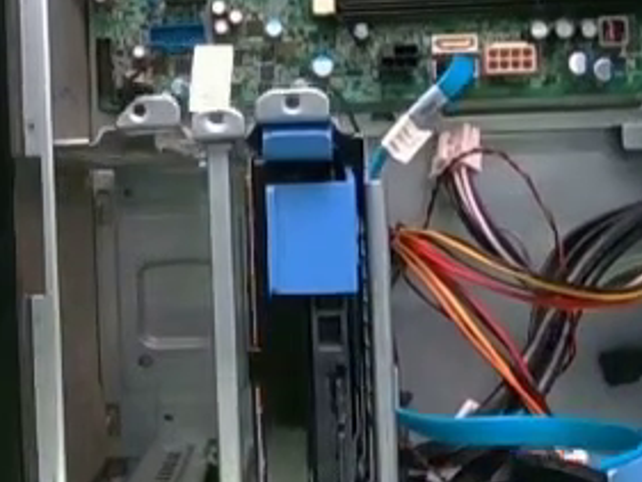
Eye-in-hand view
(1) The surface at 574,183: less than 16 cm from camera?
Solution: no
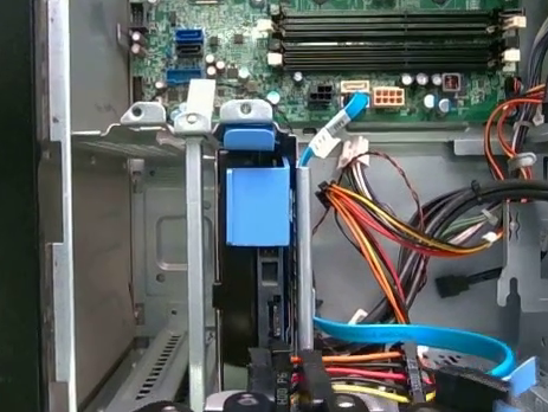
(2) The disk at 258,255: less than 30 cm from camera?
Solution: yes
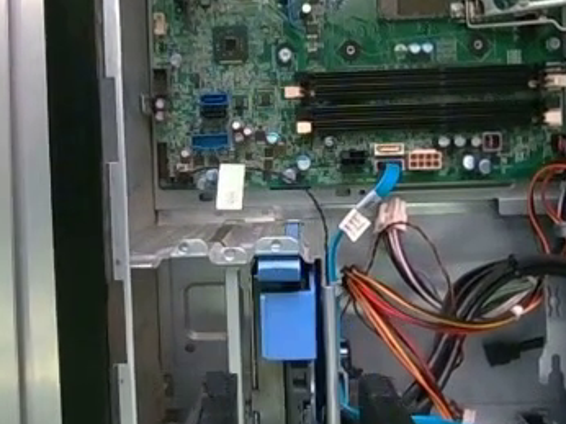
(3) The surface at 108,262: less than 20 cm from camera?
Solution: no
